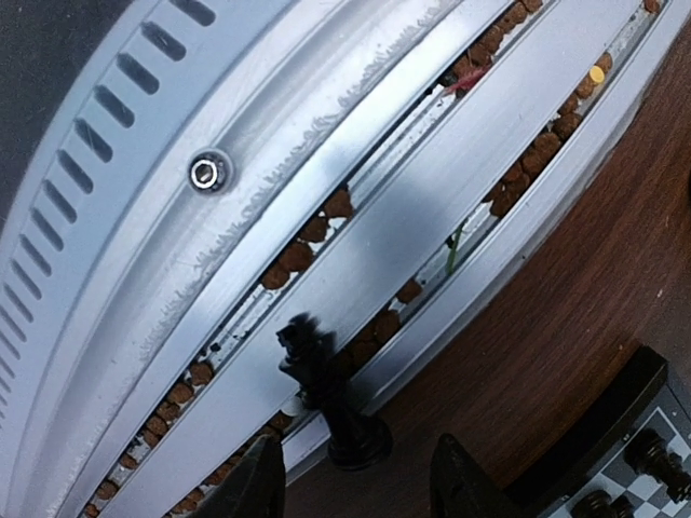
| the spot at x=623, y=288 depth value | 4.0 inches |
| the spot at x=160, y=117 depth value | 3.2 inches |
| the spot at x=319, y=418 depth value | 4.1 inches |
